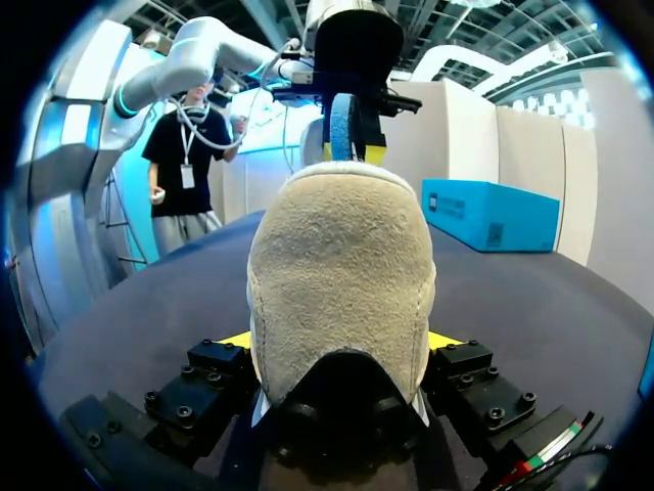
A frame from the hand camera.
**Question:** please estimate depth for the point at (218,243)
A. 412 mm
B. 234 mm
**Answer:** A. 412 mm

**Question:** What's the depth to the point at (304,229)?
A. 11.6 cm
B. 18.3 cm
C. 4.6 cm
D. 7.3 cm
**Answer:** D. 7.3 cm

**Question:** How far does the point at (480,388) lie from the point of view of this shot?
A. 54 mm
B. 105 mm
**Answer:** A. 54 mm

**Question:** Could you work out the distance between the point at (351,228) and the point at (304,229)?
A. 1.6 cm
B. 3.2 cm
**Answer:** A. 1.6 cm

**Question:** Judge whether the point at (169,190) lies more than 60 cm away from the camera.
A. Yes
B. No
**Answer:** A. Yes

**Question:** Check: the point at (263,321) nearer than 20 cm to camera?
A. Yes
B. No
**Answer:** A. Yes

